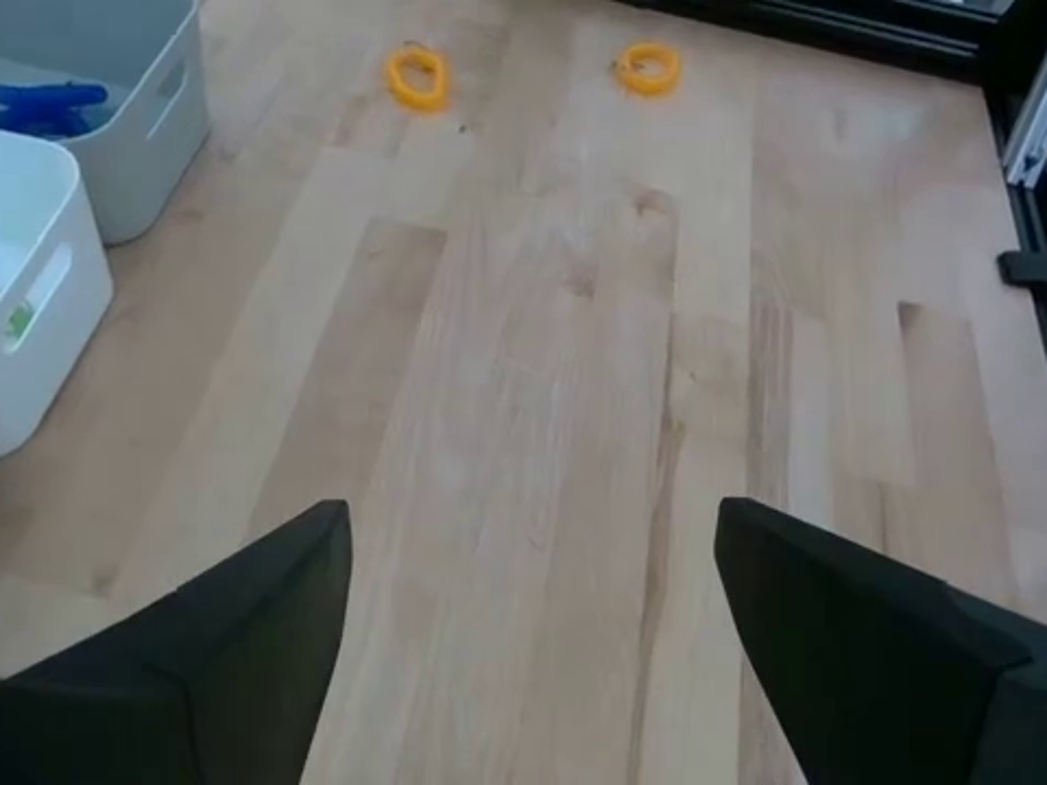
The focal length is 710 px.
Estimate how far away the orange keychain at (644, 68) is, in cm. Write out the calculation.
Real size ≈ 4.7 cm
Edges: (616, 68), (679, 68)
Size in pixels = 679 - 616 = 63 px
Depth = focal length * real size / size in pixels = 710 * 4.7 / 63 = 53.0 cm
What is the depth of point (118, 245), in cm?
39.4
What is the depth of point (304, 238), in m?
0.41
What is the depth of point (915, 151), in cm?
50.7
